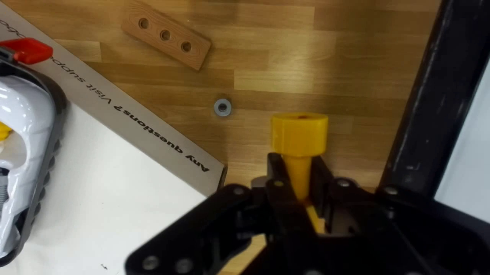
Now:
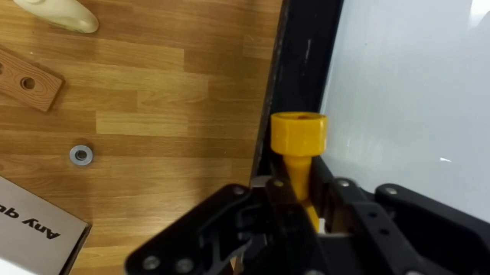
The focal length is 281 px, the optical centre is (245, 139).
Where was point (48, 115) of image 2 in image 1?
[199, 73]
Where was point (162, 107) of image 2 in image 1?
[290, 65]
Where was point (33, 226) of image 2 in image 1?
[192, 160]
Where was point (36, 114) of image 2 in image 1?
[190, 72]
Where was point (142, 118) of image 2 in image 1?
[272, 75]
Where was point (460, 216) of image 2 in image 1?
on the gripper
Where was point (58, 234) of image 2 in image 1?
[208, 169]
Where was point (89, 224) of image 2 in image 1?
[225, 166]
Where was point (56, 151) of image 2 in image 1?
[204, 104]
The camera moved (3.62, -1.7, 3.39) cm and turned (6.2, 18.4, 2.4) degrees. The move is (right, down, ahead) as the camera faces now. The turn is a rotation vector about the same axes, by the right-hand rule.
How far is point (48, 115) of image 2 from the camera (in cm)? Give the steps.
Same point in image 1: (199, 73)
Lens distortion: small
Without the rotation = (199, 73) rotated by (-6.2, -18.4, -2.4) degrees = (97, 103)
Shift in x = 97 - 48 = 49 px
Pixels from centre = 97 - 245 = -148 px
Depth = (focal length · move right - pixels from centre · move ahead) / shift = (281 · 3.62 - (-148) · 3.39) / 49 = (1017.22 - (-501.72)) / 49 = 1518.94 / 49 = 31.0 cm
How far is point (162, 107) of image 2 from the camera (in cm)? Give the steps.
Same point in image 1: (290, 65)
Lens distortion: small
Without the rotation = (290, 65) rotated by (-6.2, -18.4, -2.4) degrees = (196, 97)
Shift in x = 196 - 162 = 34 px
Pixels from centre = 196 - 245 = -49 px
Depth = (focal length · move right - pixels from centre · move ahead) / shift = (281 · 3.62 - (-49) · 3.39) / 34 = (1017.22 - (-166.11)) / 34 = 1183.33 / 34 = 34.8 cm
